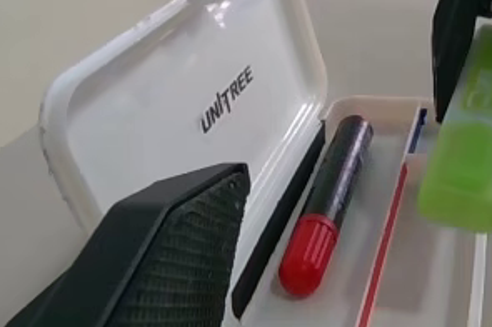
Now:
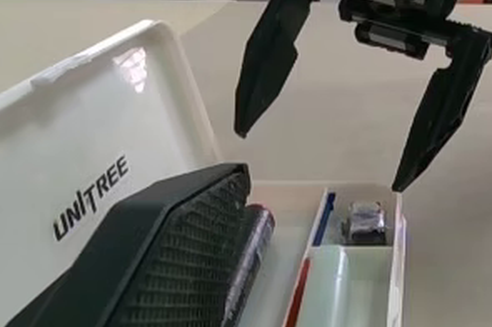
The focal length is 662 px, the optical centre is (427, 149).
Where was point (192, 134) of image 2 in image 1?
[302, 51]
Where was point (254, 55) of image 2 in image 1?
moved
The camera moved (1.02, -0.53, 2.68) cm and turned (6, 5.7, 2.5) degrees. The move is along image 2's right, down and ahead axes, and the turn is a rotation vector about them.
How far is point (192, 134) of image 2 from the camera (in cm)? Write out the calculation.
In image 1: (302, 51)
Lens distortion: small
Corrected for the turn = (302, 51) rotated by (-6, -5.7, -2.5) degrees = (231, 127)
Parallax in x = 231 - 192 = 39 px
Pixels from centre = 231 - 427 = -196 px
Depth = (focal length * move right - pixels from centre * move ahead) / parallax = (662 * 1.02 - (-196) * 2.68) / 39 = (675.24 - (-525.28)) / 39 = 1200.52 / 39 = 30.8 cm
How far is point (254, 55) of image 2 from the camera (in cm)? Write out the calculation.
In image 1: it moved, so can't triangulate
Estimated depth ≈ 28.9 cm
